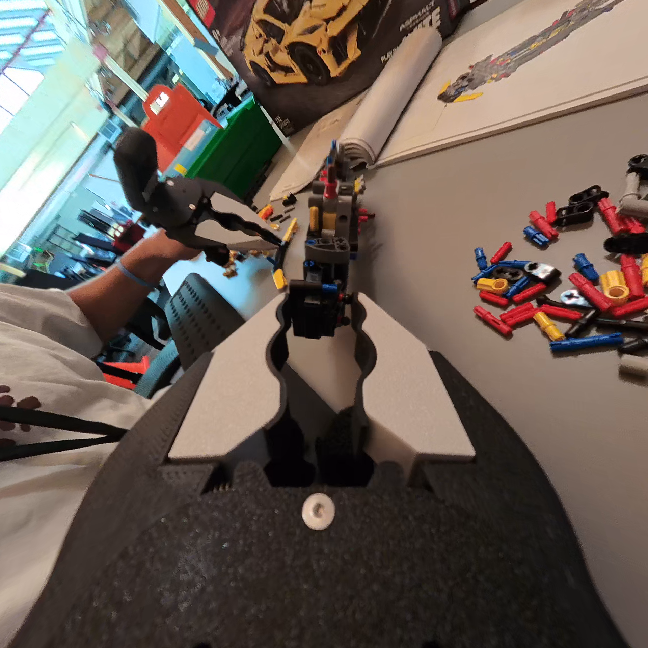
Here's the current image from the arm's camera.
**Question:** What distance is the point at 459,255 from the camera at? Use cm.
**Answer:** It's about 19.0 centimetres away.

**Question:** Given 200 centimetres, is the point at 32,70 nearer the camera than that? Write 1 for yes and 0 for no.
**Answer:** 0

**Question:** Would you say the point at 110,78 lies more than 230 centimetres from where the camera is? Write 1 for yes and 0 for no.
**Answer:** 1

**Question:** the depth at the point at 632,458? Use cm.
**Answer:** 10.1 centimetres from the camera.

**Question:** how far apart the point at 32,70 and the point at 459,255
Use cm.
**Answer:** Roughly 711.5 centimetres.

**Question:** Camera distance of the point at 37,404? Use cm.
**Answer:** 23.6 centimetres, roughly.

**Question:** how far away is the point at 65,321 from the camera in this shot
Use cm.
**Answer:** Around 37.1 centimetres.

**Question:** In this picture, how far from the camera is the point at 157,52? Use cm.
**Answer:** The camera is 484.6 centimetres from the point at 157,52.

